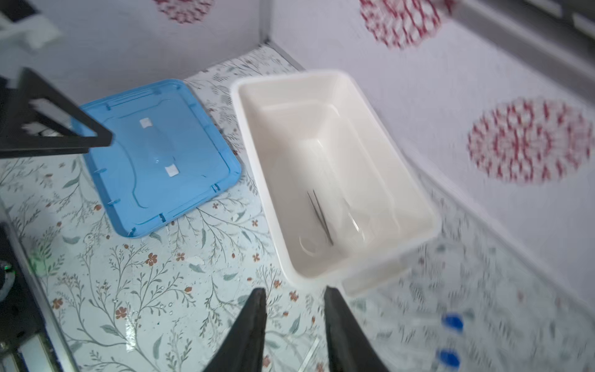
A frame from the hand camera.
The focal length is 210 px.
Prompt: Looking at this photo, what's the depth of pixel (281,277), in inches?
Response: Somewhere near 15.3 inches.

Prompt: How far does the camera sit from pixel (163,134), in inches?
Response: Around 18.4 inches.

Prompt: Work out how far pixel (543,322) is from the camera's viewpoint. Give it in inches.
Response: Roughly 17.1 inches.

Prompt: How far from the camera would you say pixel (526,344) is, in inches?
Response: Roughly 16.1 inches.

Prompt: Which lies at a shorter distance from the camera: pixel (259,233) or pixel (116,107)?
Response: Pixel (259,233) sits closer.

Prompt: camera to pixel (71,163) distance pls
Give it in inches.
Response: 16.2 inches from the camera.

